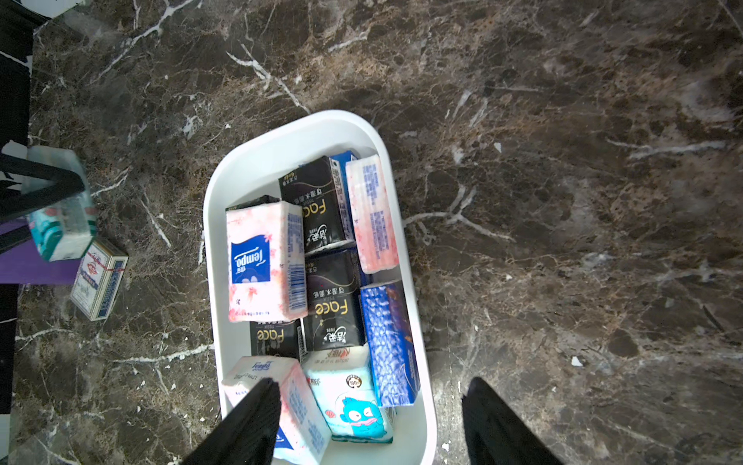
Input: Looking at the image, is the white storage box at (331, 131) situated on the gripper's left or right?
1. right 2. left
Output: 2
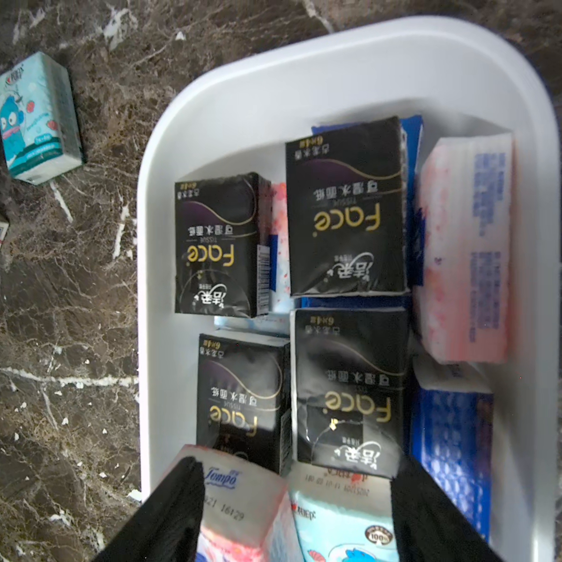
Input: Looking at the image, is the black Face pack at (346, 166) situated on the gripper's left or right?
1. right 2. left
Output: 1
